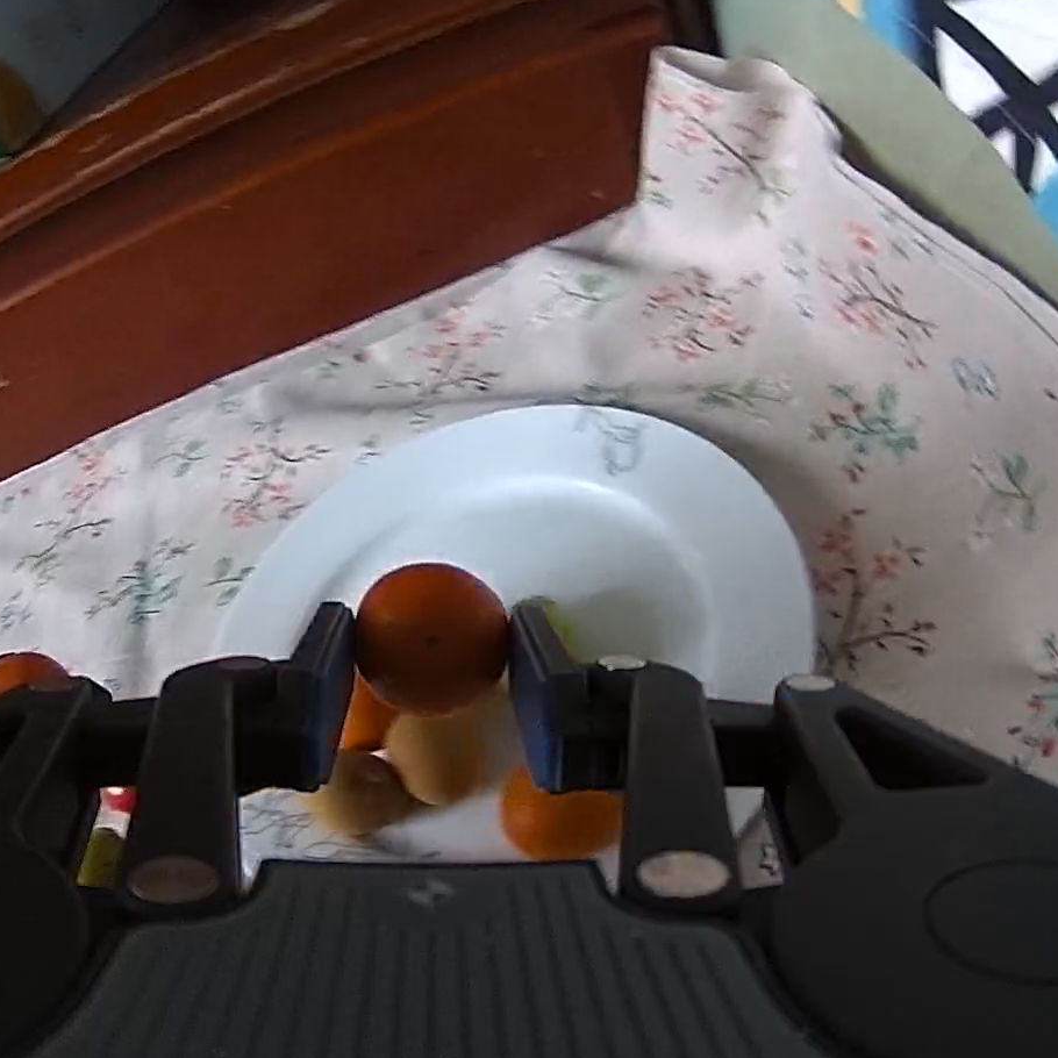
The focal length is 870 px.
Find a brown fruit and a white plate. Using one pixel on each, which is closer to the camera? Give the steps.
Brown fruit: at (428, 623), depth ≈ 13.7 cm
White plate: at (609, 513), depth ≈ 29.8 cm
Compare the depths: 13.7 < 29.8
Answer: brown fruit
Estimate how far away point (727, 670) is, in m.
0.24
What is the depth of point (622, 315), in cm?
36.7
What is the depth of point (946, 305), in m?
0.22
